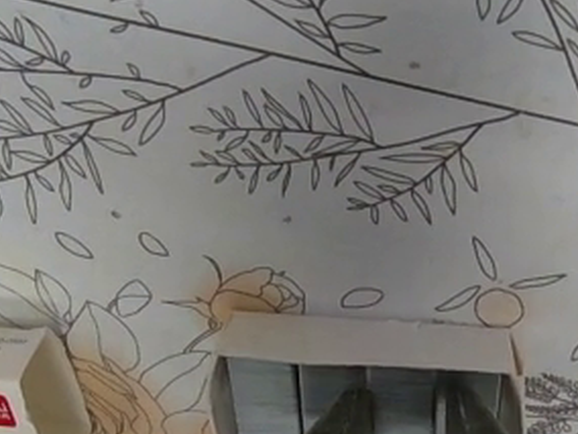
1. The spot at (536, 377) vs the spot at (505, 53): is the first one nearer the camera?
No.
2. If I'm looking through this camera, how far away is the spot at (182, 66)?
It's 0.134 m away.
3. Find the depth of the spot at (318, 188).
0.139 m from the camera.
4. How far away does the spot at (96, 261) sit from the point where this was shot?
0.158 m from the camera.
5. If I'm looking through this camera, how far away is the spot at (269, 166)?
About 0.139 m.
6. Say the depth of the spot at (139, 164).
That's 0.145 m.
